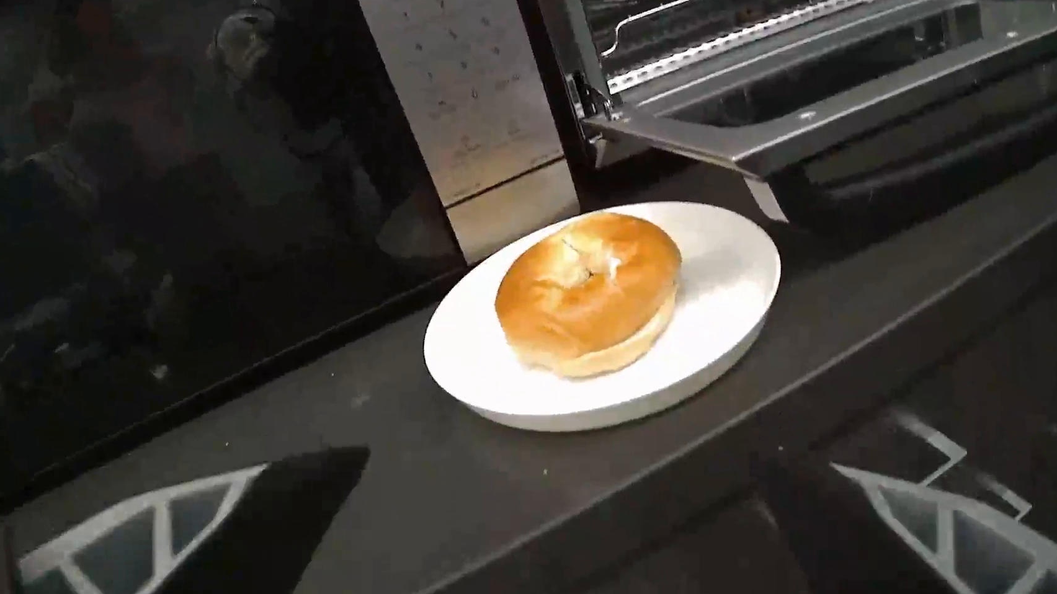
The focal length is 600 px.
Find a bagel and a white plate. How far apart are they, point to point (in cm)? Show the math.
Bagel: pixel (585, 299), depth ≈ 26.4 cm
White plate: pixel (728, 286), depth ≈ 29.9 cm
Difference in the image plane ≈ 7.4 cm
Depth difference = 29.9 - 26.4 = 3.5 cm
Straight-line distance = sqrt(difference in the image plane^2 + depth difference^2) = sqrt(7.4^2 + 3.5^2) = 8.2 cm
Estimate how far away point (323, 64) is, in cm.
31.1
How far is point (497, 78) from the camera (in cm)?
34.9
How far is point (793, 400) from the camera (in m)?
0.243
